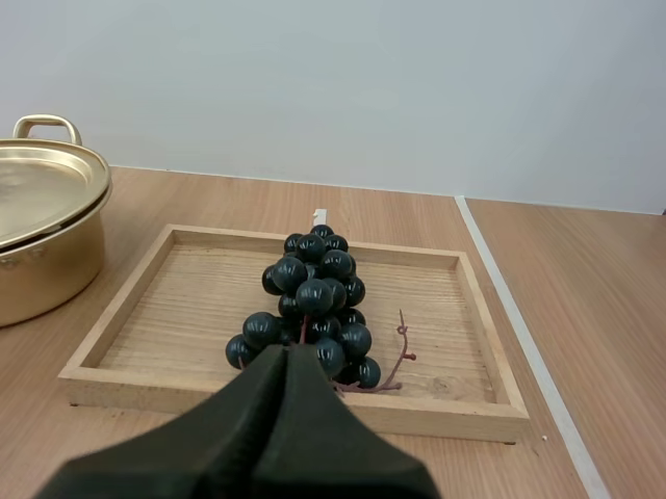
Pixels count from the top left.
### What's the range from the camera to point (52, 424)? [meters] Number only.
0.221

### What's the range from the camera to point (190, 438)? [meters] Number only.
0.060

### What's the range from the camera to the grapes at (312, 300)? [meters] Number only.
0.227

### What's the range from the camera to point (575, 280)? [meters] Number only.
0.372

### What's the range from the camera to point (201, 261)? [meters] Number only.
0.335

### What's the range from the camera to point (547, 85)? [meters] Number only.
0.413

